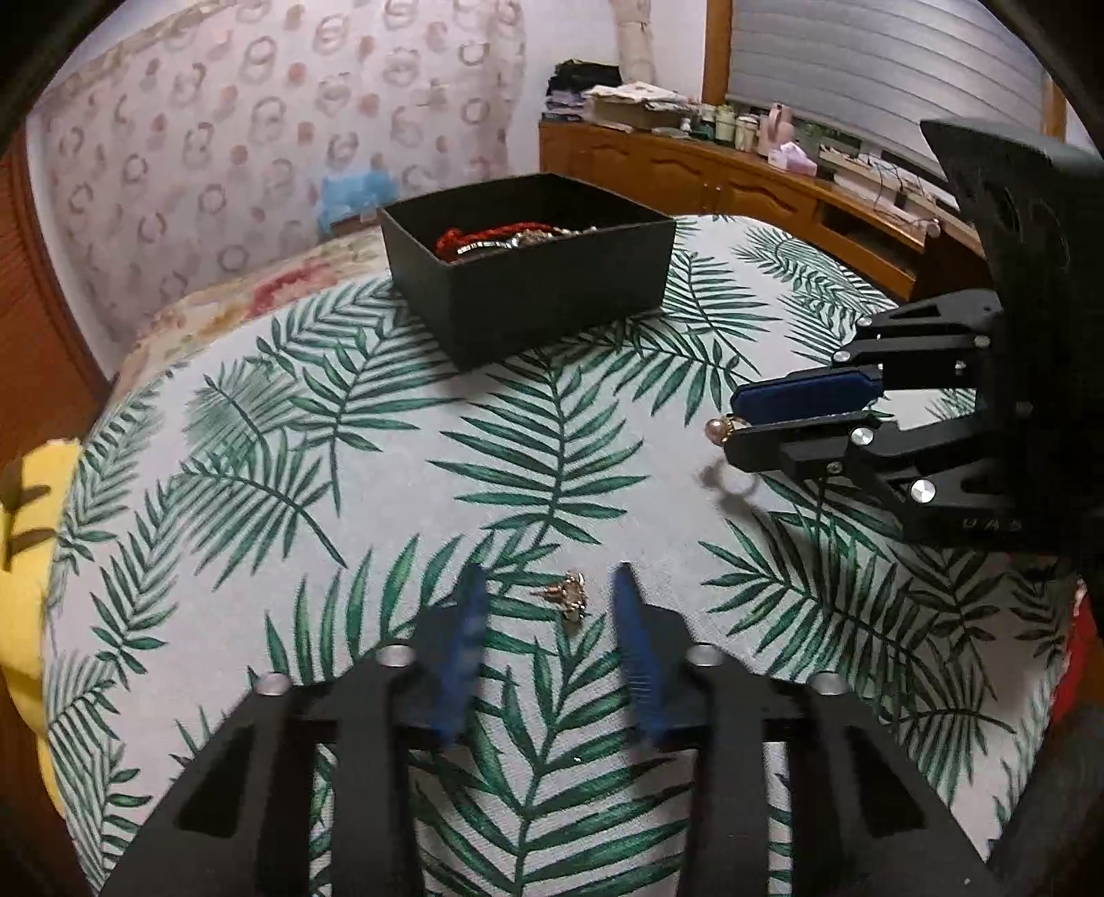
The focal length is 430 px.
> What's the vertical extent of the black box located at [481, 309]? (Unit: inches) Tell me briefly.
It stands 2.2 in high.
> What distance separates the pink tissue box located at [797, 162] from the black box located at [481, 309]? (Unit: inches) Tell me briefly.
Looks like 57.1 in.
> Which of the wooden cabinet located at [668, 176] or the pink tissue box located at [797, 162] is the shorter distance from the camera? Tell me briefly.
Closer: the pink tissue box
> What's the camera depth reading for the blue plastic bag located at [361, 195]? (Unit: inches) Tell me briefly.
The depth is 57.0 in.
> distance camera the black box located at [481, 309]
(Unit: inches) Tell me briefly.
Roughly 6.7 in.
